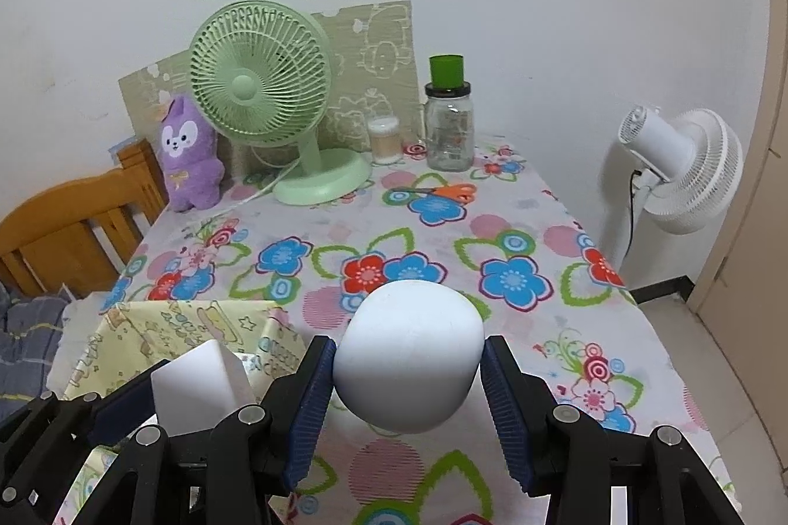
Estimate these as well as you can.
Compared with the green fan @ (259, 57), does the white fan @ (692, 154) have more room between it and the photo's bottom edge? no
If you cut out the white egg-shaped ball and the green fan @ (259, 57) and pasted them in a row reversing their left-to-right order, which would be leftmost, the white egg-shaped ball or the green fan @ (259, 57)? the white egg-shaped ball
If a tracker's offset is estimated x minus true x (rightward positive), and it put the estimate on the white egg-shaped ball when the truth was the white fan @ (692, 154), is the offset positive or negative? negative
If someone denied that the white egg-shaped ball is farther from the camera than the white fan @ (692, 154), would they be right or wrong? right
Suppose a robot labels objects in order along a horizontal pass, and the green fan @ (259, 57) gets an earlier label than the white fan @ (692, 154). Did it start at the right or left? left
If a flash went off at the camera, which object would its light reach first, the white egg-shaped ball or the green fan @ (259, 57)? the white egg-shaped ball
